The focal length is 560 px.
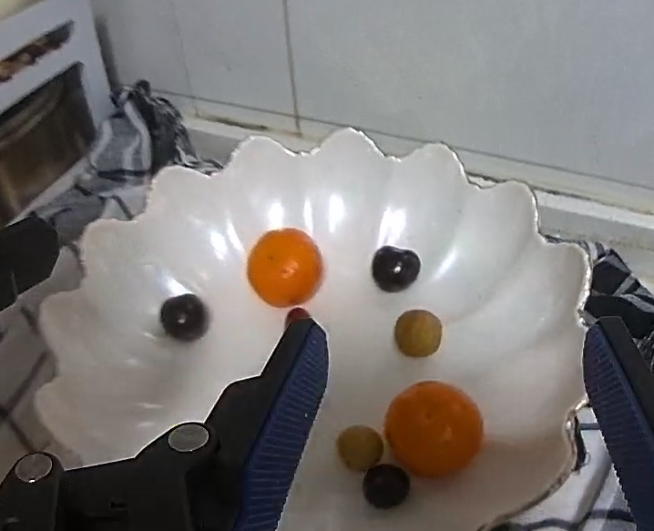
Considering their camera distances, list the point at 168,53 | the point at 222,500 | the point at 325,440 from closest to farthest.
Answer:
the point at 222,500
the point at 325,440
the point at 168,53

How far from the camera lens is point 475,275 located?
1.064 feet

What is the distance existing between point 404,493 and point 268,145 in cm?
23.0

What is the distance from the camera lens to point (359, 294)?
34.5 cm

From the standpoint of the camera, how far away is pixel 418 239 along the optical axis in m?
0.35

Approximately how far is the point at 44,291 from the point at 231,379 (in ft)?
0.53

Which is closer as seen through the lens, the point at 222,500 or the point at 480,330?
the point at 222,500

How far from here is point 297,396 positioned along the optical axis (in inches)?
4.14

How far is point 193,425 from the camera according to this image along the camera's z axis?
90 mm

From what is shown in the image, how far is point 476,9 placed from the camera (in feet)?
0.94

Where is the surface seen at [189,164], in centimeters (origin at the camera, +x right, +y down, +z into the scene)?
(-10.9, -7.5, 42.6)

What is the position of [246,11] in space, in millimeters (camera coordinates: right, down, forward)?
(-63, -174, 365)

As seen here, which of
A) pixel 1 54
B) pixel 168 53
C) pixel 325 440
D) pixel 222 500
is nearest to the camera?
pixel 222 500

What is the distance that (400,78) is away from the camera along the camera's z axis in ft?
1.12

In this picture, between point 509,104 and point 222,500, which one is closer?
point 222,500

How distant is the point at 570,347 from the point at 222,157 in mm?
309

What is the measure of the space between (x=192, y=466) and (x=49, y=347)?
219 mm

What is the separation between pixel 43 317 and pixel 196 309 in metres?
0.09

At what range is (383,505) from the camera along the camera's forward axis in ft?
0.79

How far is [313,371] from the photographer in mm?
115

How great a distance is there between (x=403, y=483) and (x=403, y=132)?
22.8cm

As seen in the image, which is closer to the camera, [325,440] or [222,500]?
[222,500]

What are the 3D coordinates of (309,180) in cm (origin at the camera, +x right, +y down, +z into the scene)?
(-1.2, -5.5, 36.5)
